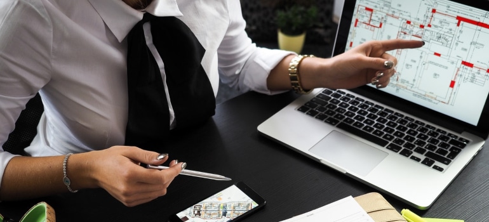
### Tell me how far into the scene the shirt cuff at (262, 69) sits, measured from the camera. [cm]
Around 132 centimetres.

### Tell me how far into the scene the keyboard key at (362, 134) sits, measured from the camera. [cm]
Around 120 centimetres.

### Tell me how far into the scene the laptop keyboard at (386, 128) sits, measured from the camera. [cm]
Around 121 centimetres.

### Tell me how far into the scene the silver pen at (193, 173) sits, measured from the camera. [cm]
Around 108 centimetres.

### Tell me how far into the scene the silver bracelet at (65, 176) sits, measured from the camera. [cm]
Around 106 centimetres.

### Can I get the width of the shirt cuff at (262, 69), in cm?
Close to 9 centimetres.

